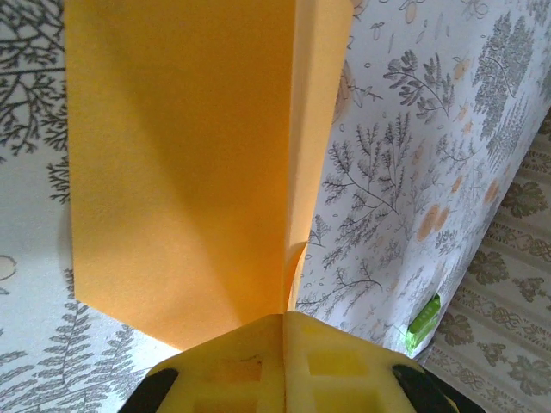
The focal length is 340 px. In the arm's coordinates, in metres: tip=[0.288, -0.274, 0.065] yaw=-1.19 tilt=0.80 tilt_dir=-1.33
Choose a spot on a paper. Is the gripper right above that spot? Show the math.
Paper: at (195, 165)
Where the gripper would land: (203, 265)
Error right in the picture ≈ 0.004 m
Error up in the picture ≈ 0.037 m
Picture right, in the arm's axes = (cos(yaw), sin(yaw)) = (cos(-1.19), sin(-1.19)) = (0.372, -0.928)
Picture up, in the arm's axes = (-sin(yaw), cos(yaw)) = (0.928, 0.372)
Move = error right × picture right + error up × picture up = 0.004 × (0.372, -0.928) + 0.037 × (0.928, 0.372) = (0.036, 0.010) m
Target = tip + move = (0.288, -0.274) + (0.036, 0.010) = (0.324, -0.264) m
Distance to move = √(0.036² + 0.010²) = 0.037 m
Lined up (within 0.02 m)? 0.037 ≥ 0.02, so no
